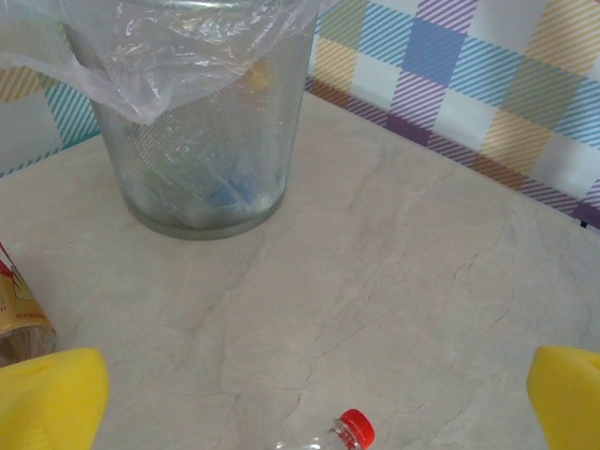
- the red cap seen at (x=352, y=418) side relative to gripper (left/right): right
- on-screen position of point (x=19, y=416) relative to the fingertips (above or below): below
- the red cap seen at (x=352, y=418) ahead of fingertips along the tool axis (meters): 0.155
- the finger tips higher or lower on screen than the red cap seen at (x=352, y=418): higher
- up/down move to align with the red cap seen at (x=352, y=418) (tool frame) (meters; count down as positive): 0.216
